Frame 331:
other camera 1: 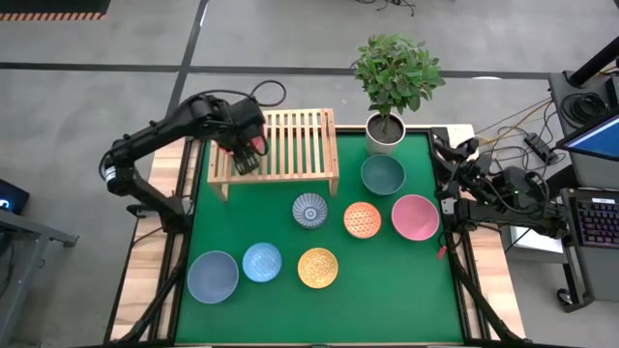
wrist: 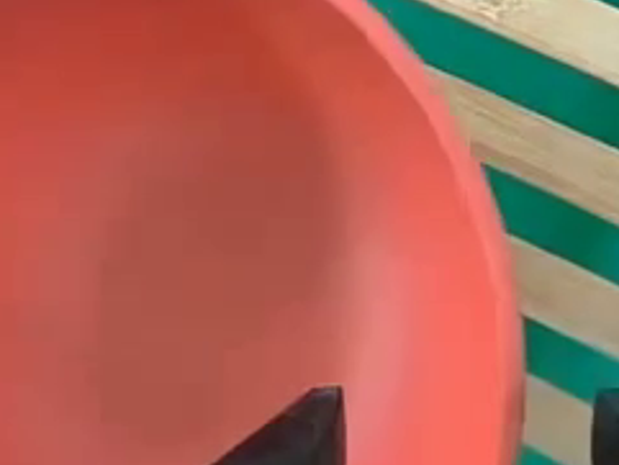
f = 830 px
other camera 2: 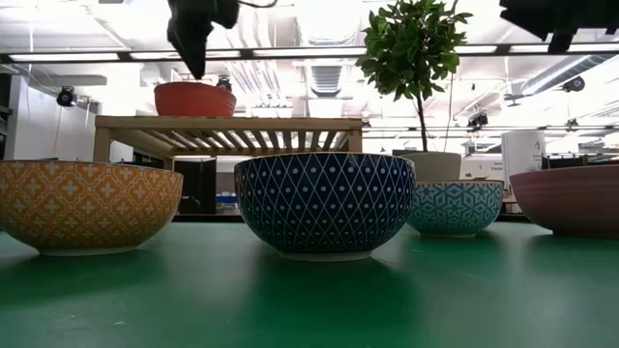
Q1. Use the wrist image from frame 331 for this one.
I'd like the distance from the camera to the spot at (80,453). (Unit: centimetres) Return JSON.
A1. {"estimate_cm": 18.3}

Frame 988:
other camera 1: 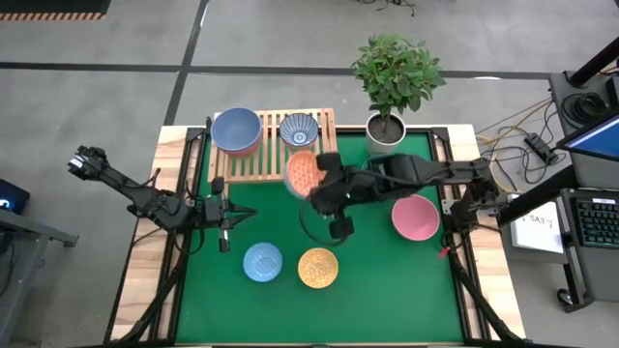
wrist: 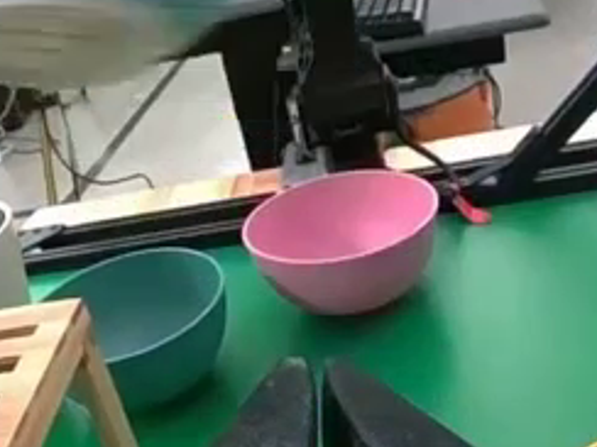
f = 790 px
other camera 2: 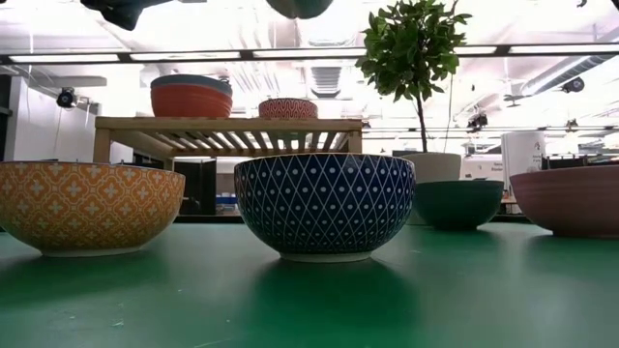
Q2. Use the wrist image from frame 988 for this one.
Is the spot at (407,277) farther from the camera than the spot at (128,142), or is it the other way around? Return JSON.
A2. {"estimate": "spot at (128,142)"}

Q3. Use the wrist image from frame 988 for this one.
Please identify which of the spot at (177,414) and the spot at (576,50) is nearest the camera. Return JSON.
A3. {"estimate": "spot at (177,414)"}

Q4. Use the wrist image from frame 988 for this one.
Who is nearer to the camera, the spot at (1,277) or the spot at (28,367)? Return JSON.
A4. {"estimate": "spot at (28,367)"}

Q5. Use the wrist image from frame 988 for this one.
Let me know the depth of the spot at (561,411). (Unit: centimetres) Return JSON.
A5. {"estimate_cm": 48.0}

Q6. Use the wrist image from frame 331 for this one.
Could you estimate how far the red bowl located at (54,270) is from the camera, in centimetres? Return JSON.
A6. {"estimate_cm": 18.5}

